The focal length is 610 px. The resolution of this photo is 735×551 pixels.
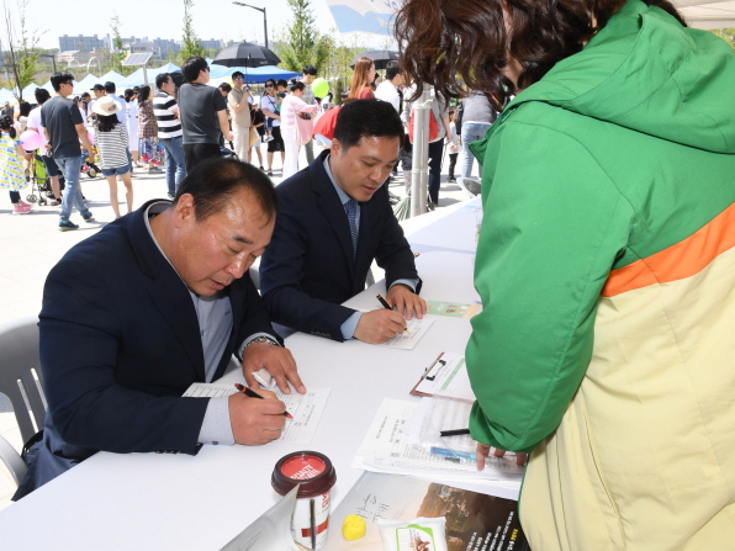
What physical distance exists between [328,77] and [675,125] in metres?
28.9

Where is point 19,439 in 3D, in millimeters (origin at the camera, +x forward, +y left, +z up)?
(2665, 1507, -709)

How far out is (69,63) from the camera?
60.5m

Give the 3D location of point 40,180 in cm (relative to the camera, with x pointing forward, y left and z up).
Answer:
(837, 449, 131)

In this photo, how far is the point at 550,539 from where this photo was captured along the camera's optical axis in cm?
87

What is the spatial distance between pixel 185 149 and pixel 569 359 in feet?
21.9

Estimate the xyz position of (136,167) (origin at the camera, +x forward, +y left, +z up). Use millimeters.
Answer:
(11612, 4407, 2072)

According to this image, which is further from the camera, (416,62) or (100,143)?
(100,143)

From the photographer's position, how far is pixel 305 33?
23.4 metres

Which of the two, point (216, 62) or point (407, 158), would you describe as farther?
point (216, 62)

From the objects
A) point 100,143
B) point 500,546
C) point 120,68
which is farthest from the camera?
point 120,68

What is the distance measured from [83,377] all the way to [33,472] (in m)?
0.37

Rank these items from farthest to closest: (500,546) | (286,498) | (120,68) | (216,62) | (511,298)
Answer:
(120,68)
(216,62)
(500,546)
(286,498)
(511,298)

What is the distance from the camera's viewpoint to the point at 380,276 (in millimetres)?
4512

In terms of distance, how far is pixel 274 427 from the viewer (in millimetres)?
1291

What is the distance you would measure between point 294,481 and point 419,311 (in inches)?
44.3

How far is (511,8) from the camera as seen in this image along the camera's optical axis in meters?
0.83

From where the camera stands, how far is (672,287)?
666 millimetres

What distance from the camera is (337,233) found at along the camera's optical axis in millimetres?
2266

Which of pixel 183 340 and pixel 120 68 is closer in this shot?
pixel 183 340

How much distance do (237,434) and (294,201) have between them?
43.8 inches

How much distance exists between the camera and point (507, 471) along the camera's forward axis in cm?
121

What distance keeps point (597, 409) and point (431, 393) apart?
2.56 ft
